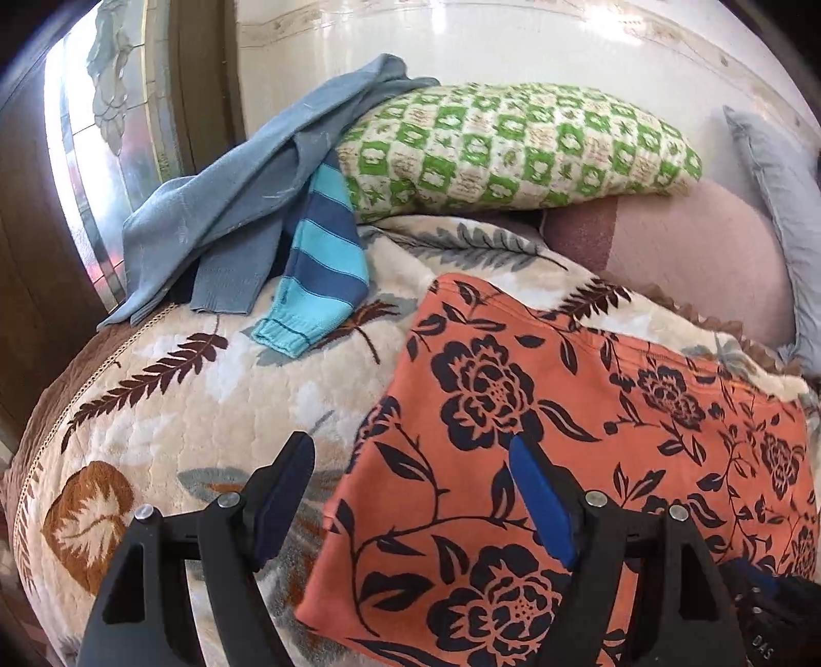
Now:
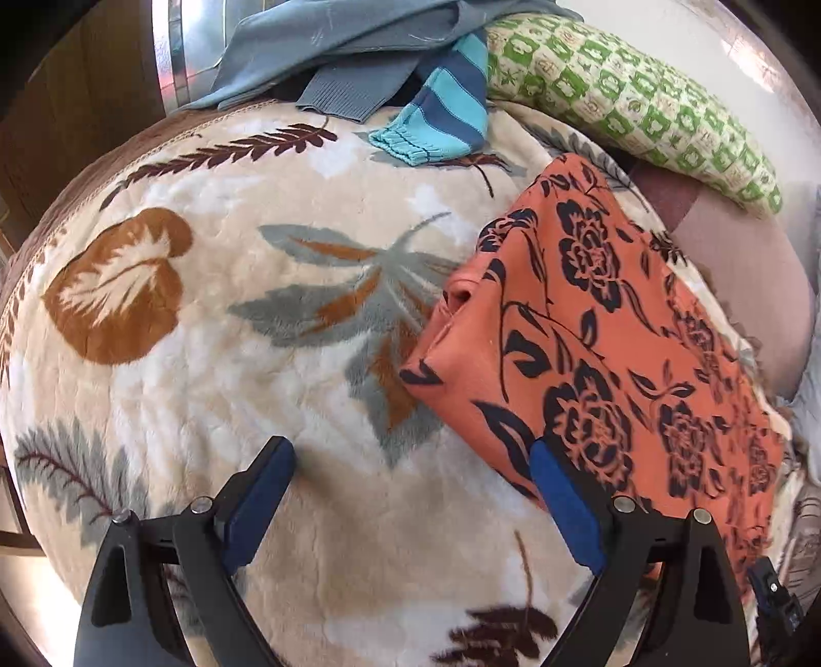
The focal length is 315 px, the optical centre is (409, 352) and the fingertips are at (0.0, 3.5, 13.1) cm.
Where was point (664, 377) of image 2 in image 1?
[619, 486]
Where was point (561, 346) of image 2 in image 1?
[449, 550]
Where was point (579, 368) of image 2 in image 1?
[479, 562]
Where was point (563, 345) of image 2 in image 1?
[452, 548]
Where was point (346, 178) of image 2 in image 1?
[236, 400]
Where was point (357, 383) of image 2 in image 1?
[278, 614]
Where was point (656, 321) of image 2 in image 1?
[595, 422]
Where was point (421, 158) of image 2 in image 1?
[300, 347]
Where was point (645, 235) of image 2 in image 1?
[560, 320]
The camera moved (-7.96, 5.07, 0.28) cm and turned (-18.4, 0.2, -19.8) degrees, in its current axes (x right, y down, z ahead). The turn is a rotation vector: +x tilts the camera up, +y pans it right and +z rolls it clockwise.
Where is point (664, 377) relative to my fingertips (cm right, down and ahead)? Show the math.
Same point in image 1: (619, 486)
Lens distortion: too large to triangulate
Depth by eye ≈ 16.3 cm
Right of the camera ≈ 17.5 cm
Down from the camera ≈ 1.7 cm
From the fingertips = (right, down, depth) - fingertips = (17.5, 1.7, 16.3) - (0.0, 3.5, 13.1) = (17.5, -1.8, 3.2) cm
Between the fingers? no
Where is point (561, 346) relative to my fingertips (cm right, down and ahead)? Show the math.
Same point in image 1: (449, 550)
Lens distortion: too large to triangulate
Depth by eye ≈ 13.9 cm
Right of the camera ≈ 7.3 cm
Down from the camera ≈ -0.3 cm
From the fingertips = (right, down, depth) - fingertips = (7.3, -0.3, 13.9) - (0.0, 3.5, 13.1) = (7.3, -3.8, 0.8) cm
Between the fingers? no
